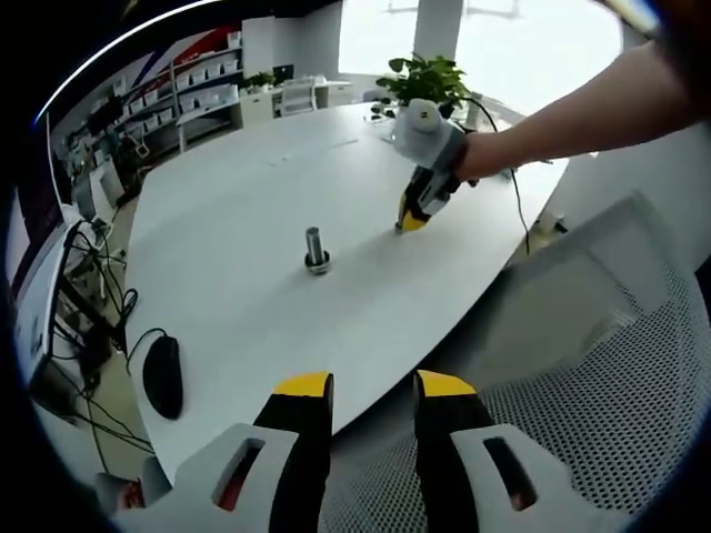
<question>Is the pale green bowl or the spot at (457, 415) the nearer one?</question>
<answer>Not in view</answer>
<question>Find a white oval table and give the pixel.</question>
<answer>(244, 189)</answer>
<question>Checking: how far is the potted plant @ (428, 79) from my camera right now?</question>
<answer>740 millimetres</answer>
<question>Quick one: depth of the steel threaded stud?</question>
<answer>298 millimetres</answer>
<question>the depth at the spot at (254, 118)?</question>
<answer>2354 millimetres</answer>
